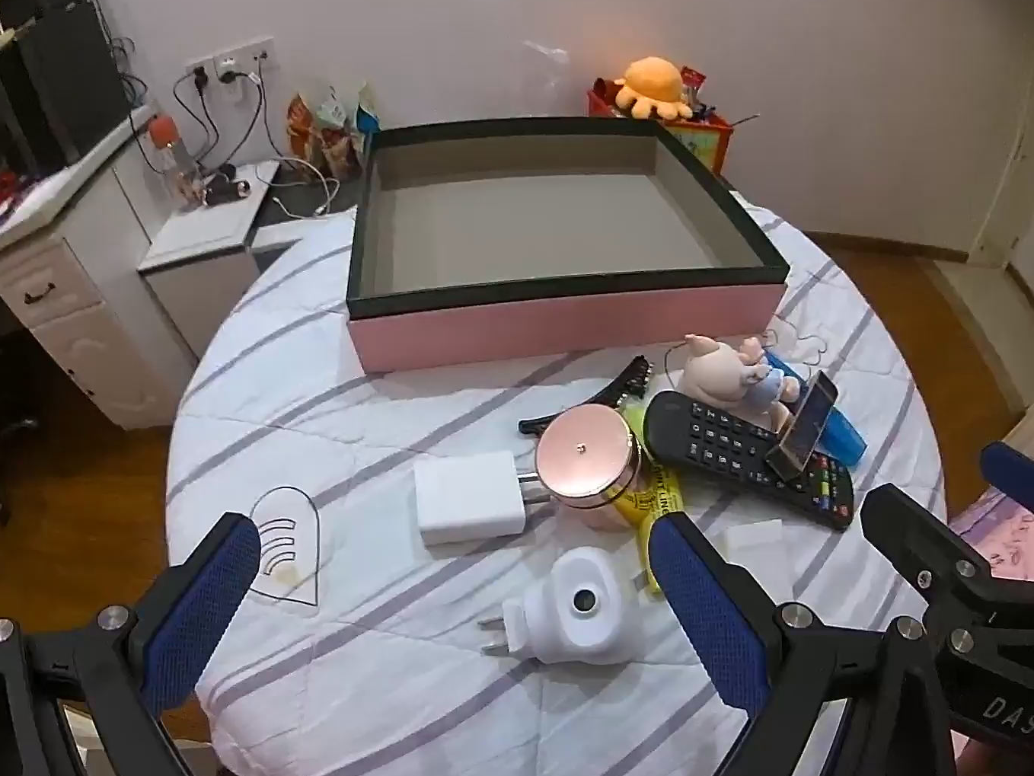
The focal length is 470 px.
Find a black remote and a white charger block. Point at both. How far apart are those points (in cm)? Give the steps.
Black remote: at (687, 434), depth: about 21.5 cm
White charger block: at (463, 496), depth: about 21.3 cm
Offset in the image plane: about 11.7 cm
Depth offset = 21.5 - 21.3 = 0.2 cm
Total distance = sqrt(offset in the image plane^2 + depth offset^2) = sqrt(11.7^2 + 0.2^2) = 11.7 cm
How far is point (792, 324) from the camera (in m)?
0.281
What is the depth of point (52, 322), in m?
0.782
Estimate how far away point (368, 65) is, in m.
0.947
